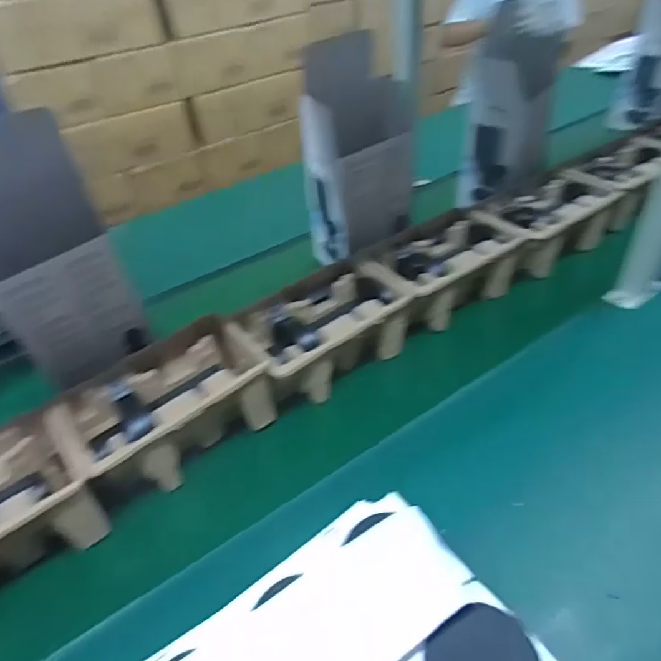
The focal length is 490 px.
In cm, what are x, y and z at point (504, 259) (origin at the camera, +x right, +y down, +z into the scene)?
(26.1, -10.6, 73.8)

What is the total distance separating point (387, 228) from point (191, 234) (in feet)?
1.430

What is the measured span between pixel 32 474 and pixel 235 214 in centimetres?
67.7

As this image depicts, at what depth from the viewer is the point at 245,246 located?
1084 millimetres

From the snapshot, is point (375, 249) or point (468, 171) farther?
point (468, 171)

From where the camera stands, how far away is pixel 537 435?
83.5cm

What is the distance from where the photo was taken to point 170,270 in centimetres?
102.1

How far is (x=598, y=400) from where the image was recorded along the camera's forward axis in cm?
76.2

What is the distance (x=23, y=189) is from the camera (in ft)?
2.080

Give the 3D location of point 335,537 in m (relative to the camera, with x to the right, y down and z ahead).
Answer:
(0.005, 0.203, 0.484)

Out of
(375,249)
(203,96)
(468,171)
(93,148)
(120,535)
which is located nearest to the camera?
(120,535)

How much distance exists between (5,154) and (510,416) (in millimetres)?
855

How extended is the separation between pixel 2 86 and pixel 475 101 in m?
1.392

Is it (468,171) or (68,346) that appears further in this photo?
(468,171)

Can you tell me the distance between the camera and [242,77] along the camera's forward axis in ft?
5.911

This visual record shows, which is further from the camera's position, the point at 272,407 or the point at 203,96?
the point at 203,96

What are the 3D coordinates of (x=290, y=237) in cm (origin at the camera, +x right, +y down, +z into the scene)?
(-8.8, -20.7, 109.7)

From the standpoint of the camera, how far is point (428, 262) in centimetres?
72.2

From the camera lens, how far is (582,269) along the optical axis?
890 millimetres

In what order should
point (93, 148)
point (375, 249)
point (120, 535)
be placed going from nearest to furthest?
1. point (120, 535)
2. point (375, 249)
3. point (93, 148)

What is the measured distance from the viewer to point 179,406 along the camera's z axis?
0.545 metres

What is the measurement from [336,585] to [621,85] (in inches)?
56.75

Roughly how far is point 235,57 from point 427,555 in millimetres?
1811
